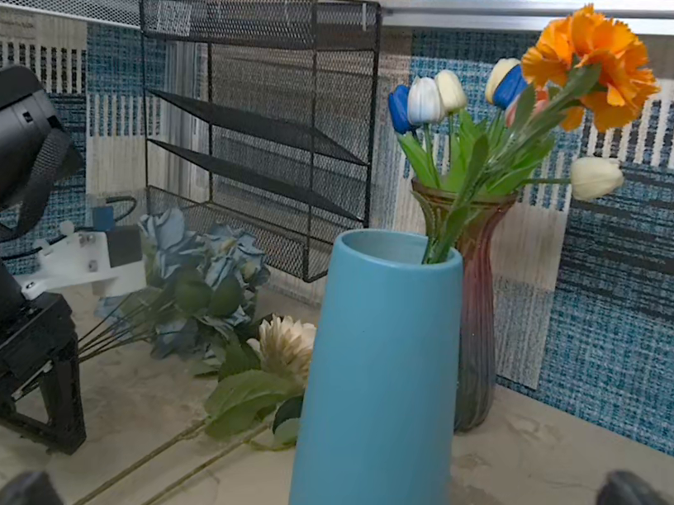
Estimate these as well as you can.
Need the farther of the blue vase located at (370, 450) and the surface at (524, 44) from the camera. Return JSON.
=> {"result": "surface at (524, 44)"}
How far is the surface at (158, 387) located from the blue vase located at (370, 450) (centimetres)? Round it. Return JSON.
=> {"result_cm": 33}
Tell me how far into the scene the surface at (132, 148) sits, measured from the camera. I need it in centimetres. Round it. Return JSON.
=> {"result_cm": 90}
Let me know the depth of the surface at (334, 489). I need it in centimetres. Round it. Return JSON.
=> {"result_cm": 31}
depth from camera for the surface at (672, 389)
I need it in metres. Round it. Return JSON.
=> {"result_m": 0.58}
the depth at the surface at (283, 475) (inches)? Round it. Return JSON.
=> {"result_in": 19}
